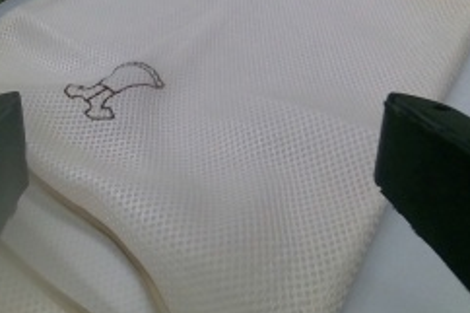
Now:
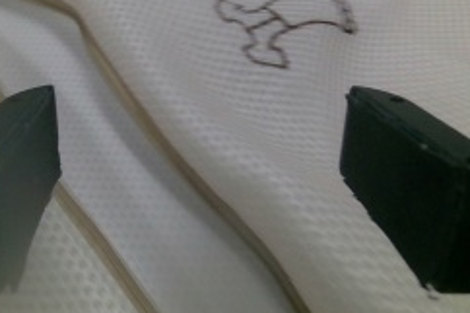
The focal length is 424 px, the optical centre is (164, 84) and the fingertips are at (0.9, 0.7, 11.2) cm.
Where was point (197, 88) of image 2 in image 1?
[54, 142]
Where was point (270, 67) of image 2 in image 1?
[103, 119]
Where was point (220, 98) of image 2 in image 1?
[70, 145]
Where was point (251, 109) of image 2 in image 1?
[92, 148]
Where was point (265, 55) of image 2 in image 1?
[98, 113]
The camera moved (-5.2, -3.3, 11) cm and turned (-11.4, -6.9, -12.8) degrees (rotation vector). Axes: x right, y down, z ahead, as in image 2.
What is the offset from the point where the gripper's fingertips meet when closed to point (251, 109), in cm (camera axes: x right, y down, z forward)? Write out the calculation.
In image 1: (92, 148)
Lens distortion: small
With the camera's turn undone = (92, 148) rotated by (11.4, 6.9, 12.8) degrees = (141, 52)
Parallax in x = 141 − 251 = -110 px
Pixels from centre = 141 − 164 = -23 px
Depth = (focal length × move right − pixels from centre × move ahead) / parallax = (424 × (-5.2) − (-23) × 11) / (-110) = (-2204.8 − (-253)) / (-110) = -1951.8 / (-110) = 17.7 cm
Right of the camera = (x − centre x) × depth / focal length = (251 − 164) × 17.7 / 424 = 3.6 cm
Down from the camera = (y − centre y) × depth / focal length = (109 − 84) × 17.7 / 424 = 1.0 cm
From the fingertips = (right, down, depth) − fingertips = (3.6, 1.0, 17.7) − (0.9, 0.7, 11.2) = (2.7, 0.3, 6.5) cm
Is that point where the fingertips would close? no
